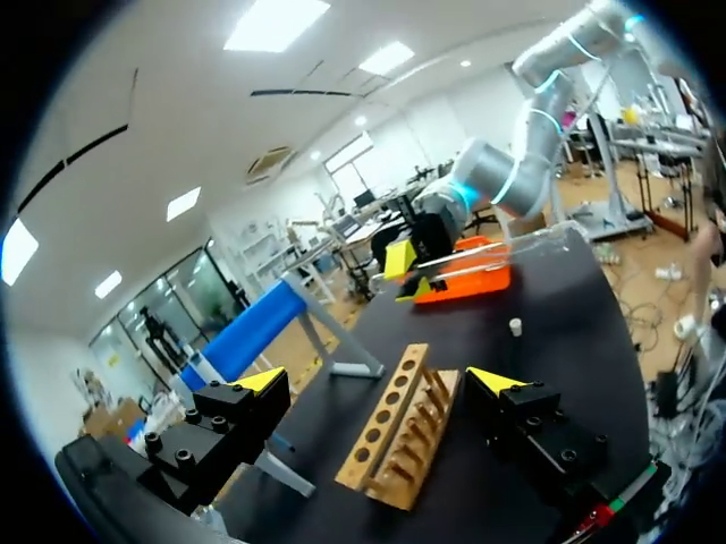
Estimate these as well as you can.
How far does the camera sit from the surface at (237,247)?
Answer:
166.1 inches
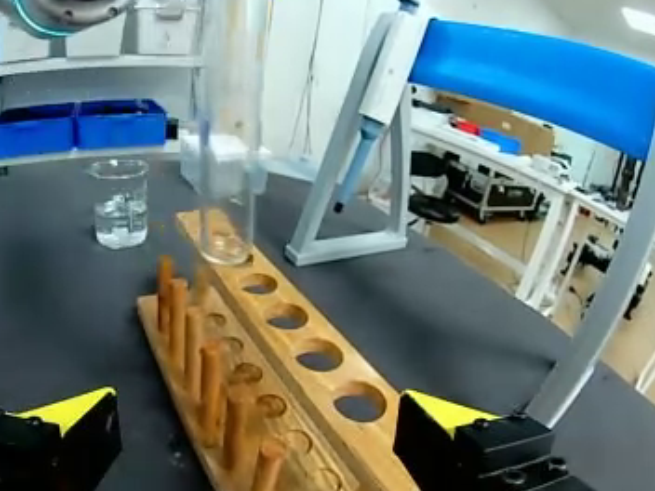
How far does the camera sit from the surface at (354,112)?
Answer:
14.5 inches
